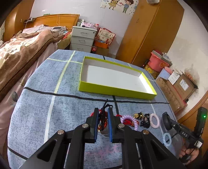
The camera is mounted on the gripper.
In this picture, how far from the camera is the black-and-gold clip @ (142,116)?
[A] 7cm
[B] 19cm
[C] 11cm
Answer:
B
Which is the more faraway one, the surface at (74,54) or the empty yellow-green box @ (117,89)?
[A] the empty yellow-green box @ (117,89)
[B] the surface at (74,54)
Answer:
B
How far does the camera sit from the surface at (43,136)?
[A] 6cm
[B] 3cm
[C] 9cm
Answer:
C
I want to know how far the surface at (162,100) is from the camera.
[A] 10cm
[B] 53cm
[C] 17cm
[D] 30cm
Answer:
D
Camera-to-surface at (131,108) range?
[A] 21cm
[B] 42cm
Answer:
A
